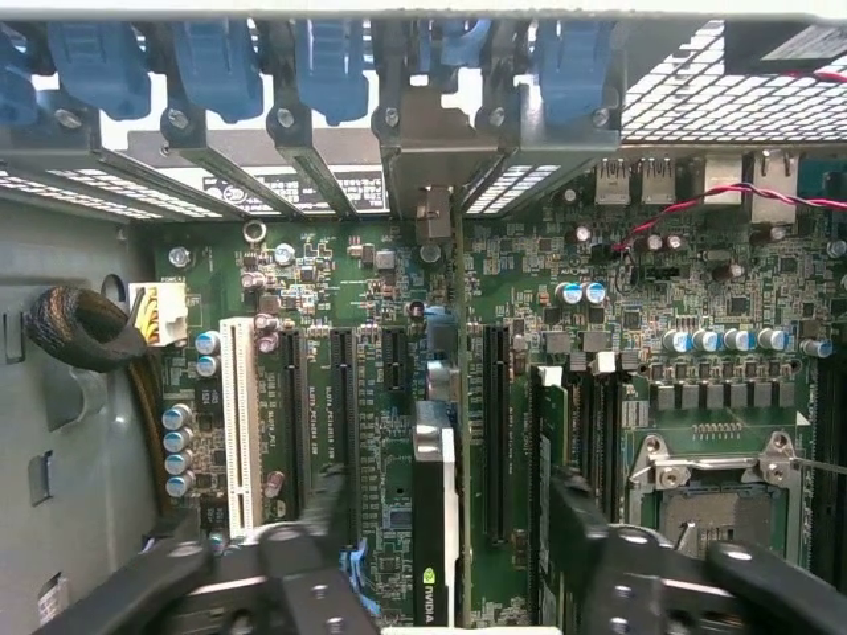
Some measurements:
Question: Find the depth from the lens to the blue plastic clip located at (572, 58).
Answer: Estimated at 3.4 inches.

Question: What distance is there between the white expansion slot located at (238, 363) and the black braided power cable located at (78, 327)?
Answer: roughly 2.3 inches

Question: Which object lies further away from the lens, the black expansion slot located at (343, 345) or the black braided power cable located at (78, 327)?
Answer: That's the black expansion slot.

